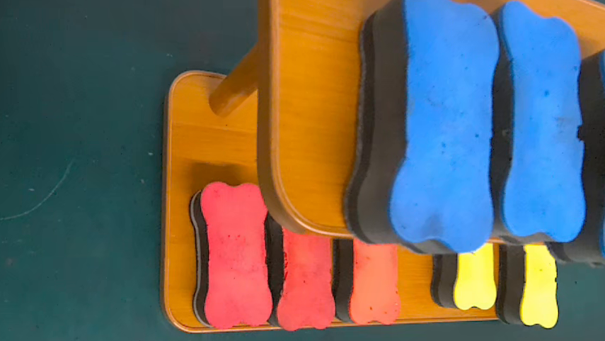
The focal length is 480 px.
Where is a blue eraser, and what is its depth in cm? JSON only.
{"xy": [539, 185], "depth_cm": 14.5}
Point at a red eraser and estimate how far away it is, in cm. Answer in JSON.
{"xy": [233, 300], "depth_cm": 24.3}
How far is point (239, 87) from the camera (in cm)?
23.7
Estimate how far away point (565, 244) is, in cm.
16.4
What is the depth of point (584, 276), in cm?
40.3
